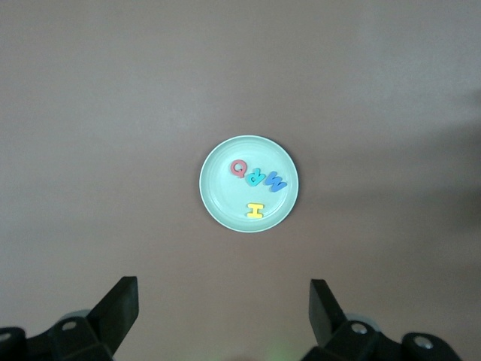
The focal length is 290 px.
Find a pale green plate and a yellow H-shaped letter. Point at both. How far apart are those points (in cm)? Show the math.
Pale green plate: at (226, 193), depth ≈ 61.6 cm
Yellow H-shaped letter: at (254, 206), depth ≈ 61.2 cm
Gap across the image ≈ 6.4 cm
Depth gap = 61.6 - 61.2 = 0.4 cm
Distance = √(gap across the image² + depth gap²) = √(6.4² + 0.4²) = 6.4 cm
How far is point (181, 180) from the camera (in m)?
0.62
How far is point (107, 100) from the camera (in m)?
0.60
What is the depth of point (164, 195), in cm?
62.9
